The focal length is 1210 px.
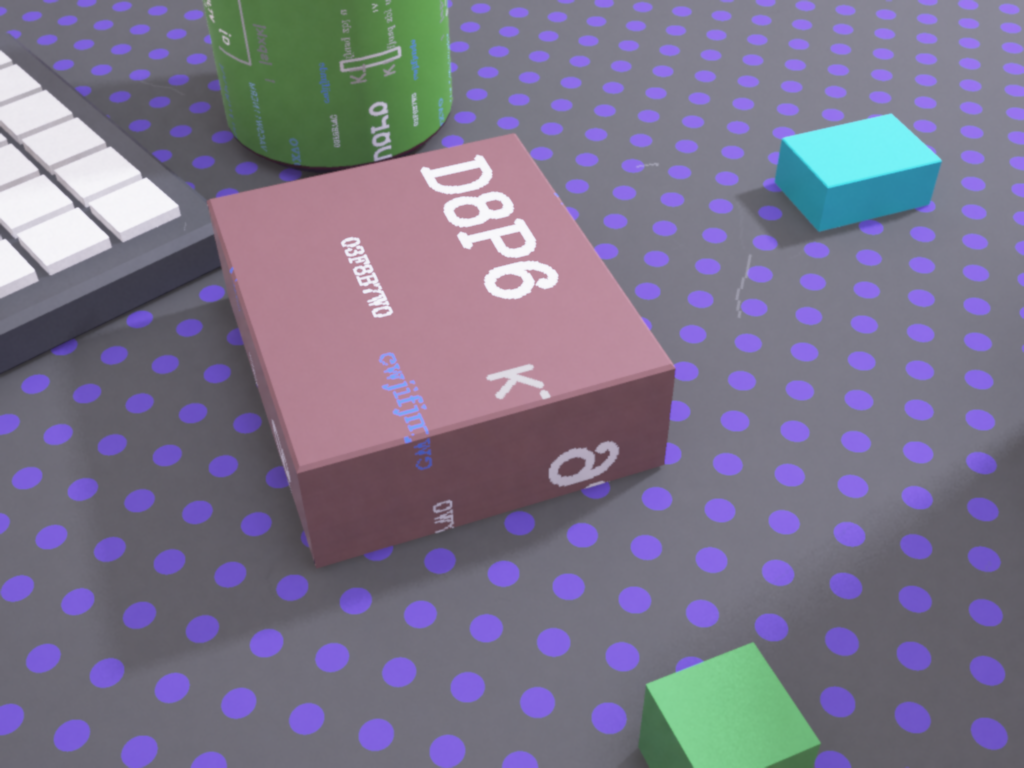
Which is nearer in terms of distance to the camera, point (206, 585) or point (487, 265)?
point (206, 585)

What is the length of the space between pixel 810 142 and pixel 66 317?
0.19 metres

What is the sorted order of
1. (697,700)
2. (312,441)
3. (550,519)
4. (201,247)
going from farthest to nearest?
(201,247)
(550,519)
(312,441)
(697,700)

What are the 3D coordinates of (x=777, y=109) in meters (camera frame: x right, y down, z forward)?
(0.079, -0.082, 0.361)

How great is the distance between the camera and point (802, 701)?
0.22m

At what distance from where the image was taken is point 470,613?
23.4cm

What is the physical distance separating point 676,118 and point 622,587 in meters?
0.17

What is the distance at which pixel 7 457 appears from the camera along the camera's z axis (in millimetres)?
264

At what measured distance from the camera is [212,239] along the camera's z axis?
30.1cm

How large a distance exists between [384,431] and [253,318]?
0.04 meters

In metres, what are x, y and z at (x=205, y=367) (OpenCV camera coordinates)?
(-0.072, -0.004, 0.284)

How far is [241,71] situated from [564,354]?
0.450ft

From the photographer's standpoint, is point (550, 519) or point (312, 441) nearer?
point (312, 441)

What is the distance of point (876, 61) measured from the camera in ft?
1.25

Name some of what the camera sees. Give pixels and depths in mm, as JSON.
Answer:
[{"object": "box", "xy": [436, 344], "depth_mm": 244}]

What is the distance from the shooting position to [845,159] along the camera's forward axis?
31.6 cm

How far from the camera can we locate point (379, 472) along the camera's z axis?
0.23 metres

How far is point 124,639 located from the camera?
0.23m
